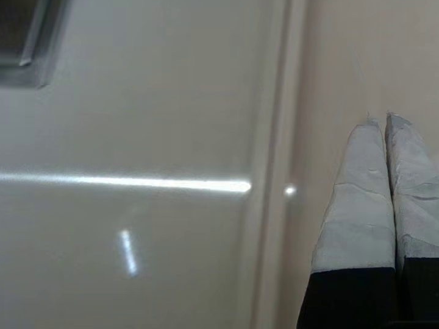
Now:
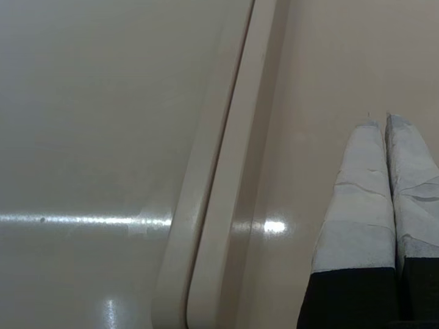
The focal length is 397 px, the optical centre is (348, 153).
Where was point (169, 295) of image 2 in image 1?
out of view
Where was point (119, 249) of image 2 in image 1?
out of view
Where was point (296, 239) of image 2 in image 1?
out of view
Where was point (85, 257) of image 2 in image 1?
out of view
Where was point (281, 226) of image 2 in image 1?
out of view
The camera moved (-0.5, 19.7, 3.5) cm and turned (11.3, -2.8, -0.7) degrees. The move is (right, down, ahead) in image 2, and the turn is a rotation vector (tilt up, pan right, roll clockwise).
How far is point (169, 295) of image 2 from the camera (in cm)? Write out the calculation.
Same point in image 1: out of view, so can't triangulate
Estimated depth ~ 19.6 cm
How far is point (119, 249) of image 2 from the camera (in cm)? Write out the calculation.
Same point in image 1: out of view, so can't triangulate
Estimated depth ~ 21.7 cm
